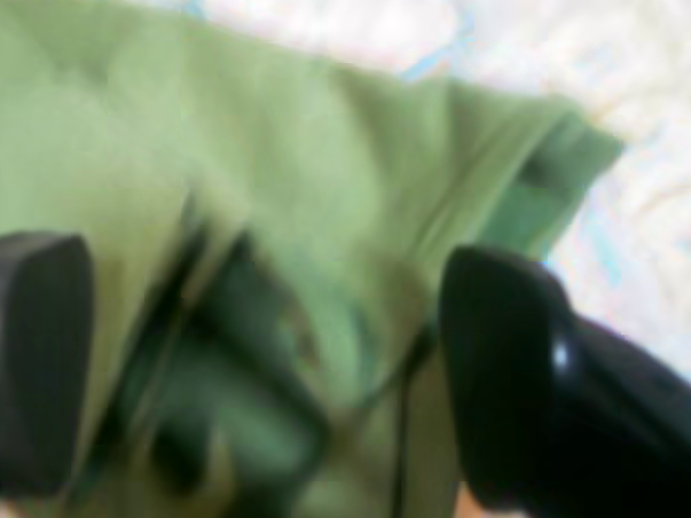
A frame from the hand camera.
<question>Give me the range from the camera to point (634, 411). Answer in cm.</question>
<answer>Point (634, 411) sits about 7.0 cm away.</answer>
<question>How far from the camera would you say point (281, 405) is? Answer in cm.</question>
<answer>About 17.9 cm.</answer>
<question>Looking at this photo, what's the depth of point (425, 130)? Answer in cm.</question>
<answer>I'd say 17.9 cm.</answer>
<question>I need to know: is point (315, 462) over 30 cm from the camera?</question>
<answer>No</answer>
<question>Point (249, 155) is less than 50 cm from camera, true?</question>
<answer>Yes</answer>
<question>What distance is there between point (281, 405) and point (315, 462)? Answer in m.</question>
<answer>Estimated: 0.019 m.</answer>
